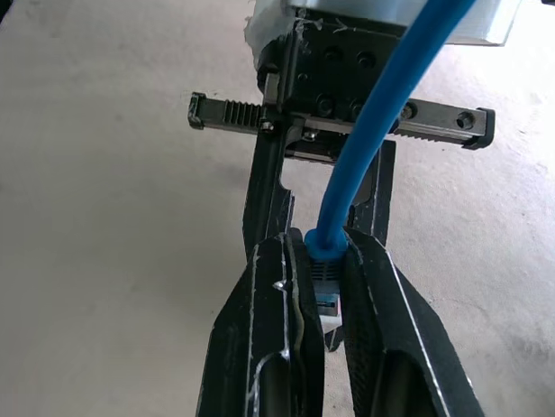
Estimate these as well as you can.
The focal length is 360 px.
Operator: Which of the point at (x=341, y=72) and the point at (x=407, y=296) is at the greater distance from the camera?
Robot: The point at (x=341, y=72) is the farther one.
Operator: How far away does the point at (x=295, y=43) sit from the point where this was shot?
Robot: 0.103 metres.
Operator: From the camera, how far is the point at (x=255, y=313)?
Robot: Approximately 0.062 metres.
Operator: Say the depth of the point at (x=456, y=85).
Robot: Maybe 0.209 metres.
